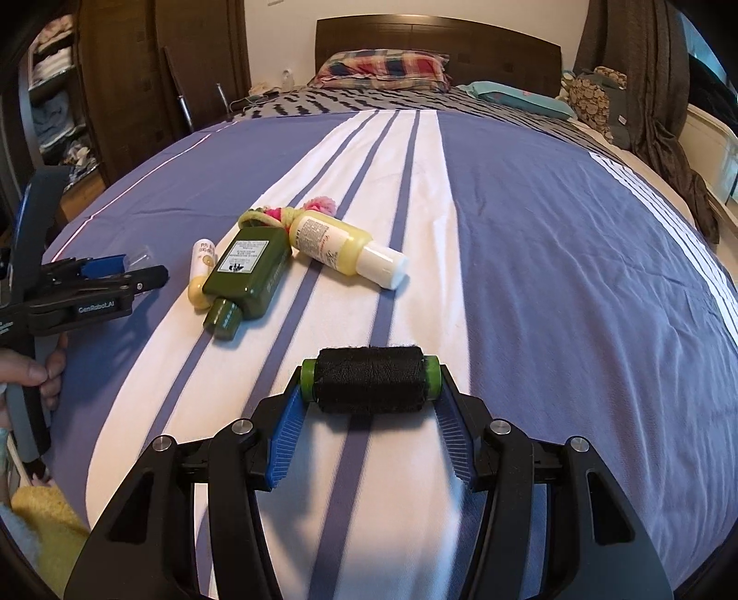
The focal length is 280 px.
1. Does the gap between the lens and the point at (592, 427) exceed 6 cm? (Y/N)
Y
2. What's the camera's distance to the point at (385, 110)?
60.8 cm
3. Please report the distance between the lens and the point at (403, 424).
11.4 cm
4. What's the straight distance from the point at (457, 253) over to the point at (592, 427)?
14.3 cm
